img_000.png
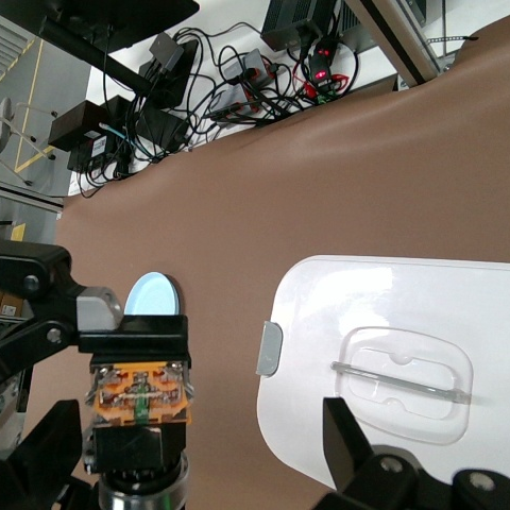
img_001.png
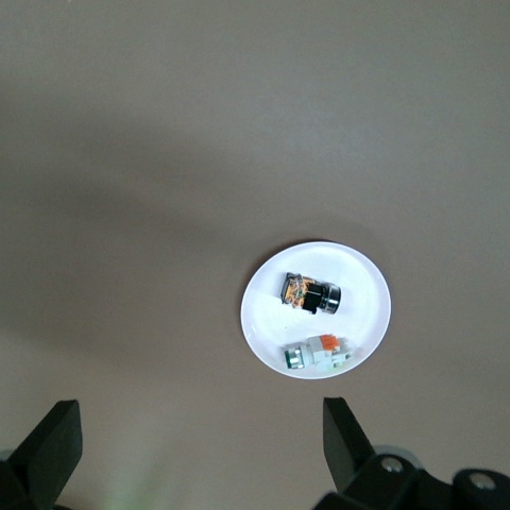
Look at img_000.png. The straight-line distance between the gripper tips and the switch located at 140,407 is 3.1 centimeters.
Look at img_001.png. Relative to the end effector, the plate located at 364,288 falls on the right.
